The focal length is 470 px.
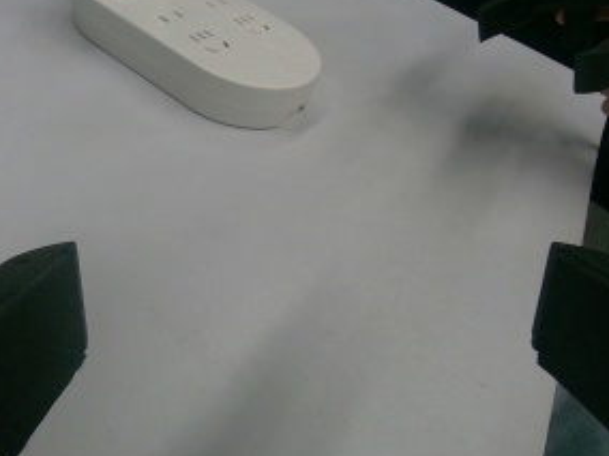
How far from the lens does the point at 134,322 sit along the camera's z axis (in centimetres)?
17.9

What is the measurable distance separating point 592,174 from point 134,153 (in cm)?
35.0

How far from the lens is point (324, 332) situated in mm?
206

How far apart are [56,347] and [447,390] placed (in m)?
0.18

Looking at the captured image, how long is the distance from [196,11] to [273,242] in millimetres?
168

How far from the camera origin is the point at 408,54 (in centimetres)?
42.3

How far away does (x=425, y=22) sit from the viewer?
48.7 cm

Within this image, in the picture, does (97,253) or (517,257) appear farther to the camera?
(517,257)

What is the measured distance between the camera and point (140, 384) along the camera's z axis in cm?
16.4

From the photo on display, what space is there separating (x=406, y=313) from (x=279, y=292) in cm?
6.4

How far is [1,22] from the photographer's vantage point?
0.27 metres

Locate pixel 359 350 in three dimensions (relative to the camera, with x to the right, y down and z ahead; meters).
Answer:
(0.023, 0.054, 0.206)

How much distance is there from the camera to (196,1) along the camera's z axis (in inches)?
11.88

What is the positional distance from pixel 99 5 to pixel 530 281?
11.77 inches

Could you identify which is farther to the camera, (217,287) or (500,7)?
(500,7)

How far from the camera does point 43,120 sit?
0.757 feet

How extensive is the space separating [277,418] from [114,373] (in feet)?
0.20

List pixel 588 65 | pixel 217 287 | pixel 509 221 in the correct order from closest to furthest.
pixel 217 287, pixel 588 65, pixel 509 221

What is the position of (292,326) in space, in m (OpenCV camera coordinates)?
(-0.006, 0.043, 0.202)

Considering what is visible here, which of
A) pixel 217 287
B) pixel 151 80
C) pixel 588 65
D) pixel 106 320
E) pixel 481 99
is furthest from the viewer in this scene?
pixel 481 99

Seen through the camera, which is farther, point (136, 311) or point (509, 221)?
point (509, 221)

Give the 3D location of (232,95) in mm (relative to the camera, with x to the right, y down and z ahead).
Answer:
(-41, -75, 259)

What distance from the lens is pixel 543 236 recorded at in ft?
1.01
